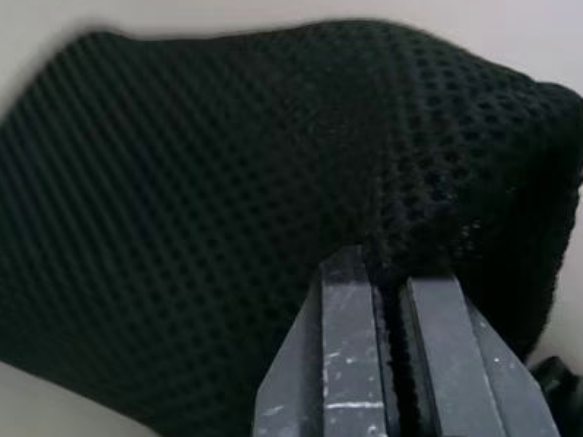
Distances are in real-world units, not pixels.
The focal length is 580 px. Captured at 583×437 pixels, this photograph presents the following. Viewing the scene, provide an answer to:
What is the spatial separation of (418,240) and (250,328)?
0.125 feet

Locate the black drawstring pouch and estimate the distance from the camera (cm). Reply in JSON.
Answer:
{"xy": [246, 217], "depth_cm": 11.7}

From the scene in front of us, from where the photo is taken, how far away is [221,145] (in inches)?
5.04

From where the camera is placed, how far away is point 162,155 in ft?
0.430

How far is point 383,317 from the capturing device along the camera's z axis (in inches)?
2.98

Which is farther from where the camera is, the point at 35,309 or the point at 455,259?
the point at 35,309

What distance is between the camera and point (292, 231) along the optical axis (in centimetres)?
11.0

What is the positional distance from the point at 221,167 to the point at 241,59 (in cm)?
3.0

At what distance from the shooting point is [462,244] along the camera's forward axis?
8.5cm

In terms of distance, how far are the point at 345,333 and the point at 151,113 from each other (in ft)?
0.287

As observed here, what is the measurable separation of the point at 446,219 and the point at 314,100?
5.1 cm

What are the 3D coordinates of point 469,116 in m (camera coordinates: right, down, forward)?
(0.029, -0.016, 0.093)

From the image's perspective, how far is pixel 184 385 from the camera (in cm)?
10.8

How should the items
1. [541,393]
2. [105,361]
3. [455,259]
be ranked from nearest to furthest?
[541,393] → [455,259] → [105,361]

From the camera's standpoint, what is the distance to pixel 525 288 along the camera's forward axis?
10.0cm

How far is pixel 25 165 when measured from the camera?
0.138 metres

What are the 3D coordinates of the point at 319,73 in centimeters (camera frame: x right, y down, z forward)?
(0.6, -3.1, 12.6)

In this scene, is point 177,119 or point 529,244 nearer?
point 529,244
